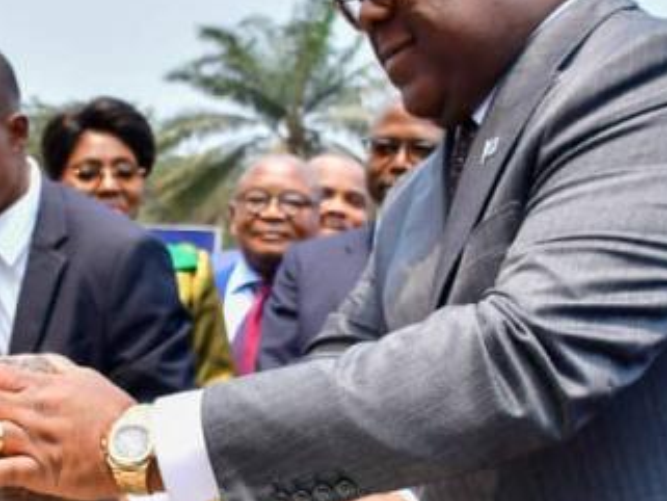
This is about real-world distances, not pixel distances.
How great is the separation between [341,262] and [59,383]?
2529 millimetres

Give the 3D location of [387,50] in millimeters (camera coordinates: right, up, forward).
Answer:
(72, 271, 2145)

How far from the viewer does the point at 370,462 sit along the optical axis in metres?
1.73

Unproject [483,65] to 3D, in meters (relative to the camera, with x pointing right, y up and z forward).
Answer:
(0.20, 0.24, 2.10)

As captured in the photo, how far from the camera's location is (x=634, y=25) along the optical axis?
6.46 ft

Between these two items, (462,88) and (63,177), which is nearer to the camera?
(462,88)

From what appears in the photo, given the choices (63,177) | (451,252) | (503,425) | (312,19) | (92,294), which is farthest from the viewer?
(312,19)

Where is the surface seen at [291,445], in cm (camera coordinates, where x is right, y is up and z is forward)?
(-5, -22, 175)

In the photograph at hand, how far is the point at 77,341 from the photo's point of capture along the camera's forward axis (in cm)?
364

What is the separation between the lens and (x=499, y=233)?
196cm

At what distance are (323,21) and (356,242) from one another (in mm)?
18117

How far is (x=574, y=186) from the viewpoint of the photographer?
1846mm

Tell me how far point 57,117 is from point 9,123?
5.34ft

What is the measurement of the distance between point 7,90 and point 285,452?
2.30 metres

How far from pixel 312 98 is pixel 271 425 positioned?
68.7 ft

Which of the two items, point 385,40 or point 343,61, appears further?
point 343,61

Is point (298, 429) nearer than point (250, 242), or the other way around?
point (298, 429)

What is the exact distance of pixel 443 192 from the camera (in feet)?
7.44

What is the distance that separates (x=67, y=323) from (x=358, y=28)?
1659 mm

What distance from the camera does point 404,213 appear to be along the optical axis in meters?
2.42

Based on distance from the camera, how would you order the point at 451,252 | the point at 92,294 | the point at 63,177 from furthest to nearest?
the point at 63,177, the point at 92,294, the point at 451,252

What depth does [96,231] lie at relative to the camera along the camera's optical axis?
12.3 feet

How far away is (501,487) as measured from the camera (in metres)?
1.93
